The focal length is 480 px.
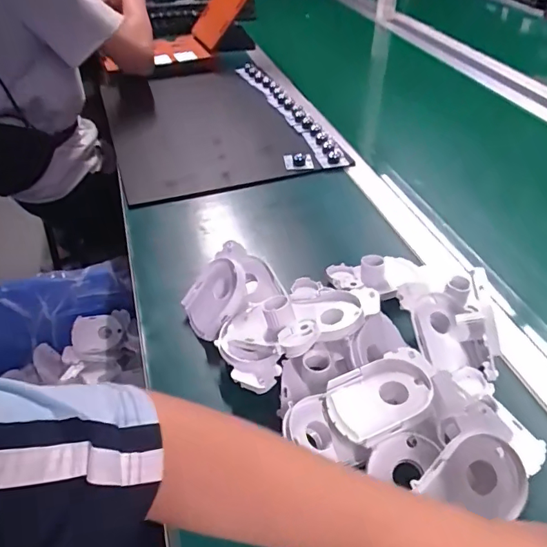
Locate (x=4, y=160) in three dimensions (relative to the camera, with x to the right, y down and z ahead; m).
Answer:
(-0.568, -0.239, 1.002)

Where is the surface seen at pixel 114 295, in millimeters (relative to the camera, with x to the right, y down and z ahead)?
(-273, 38, 817)

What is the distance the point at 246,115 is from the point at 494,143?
2.981 ft

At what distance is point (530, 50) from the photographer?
139.2 centimetres

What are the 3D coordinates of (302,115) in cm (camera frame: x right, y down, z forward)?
(5.1, -28.1, 84.2)

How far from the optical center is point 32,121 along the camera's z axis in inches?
36.05

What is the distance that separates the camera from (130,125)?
102.7 centimetres

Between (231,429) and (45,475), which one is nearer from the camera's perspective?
(45,475)

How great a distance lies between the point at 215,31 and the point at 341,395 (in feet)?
2.74

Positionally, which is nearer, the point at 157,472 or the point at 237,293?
the point at 157,472

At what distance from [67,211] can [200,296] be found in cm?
74.0

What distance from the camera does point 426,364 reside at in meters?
0.43

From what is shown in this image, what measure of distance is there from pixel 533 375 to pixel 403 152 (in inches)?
52.55

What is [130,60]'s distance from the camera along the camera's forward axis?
0.88 metres

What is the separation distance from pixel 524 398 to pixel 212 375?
0.30 metres

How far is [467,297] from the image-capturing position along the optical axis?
51.1 cm

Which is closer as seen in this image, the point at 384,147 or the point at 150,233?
the point at 150,233

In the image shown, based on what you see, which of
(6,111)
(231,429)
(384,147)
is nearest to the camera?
(231,429)

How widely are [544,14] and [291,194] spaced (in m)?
1.08

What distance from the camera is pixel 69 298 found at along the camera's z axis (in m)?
0.80

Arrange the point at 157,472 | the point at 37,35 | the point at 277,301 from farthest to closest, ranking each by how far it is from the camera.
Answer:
the point at 37,35 → the point at 277,301 → the point at 157,472

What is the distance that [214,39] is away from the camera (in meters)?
1.02

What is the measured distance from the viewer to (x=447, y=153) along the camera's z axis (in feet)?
5.32
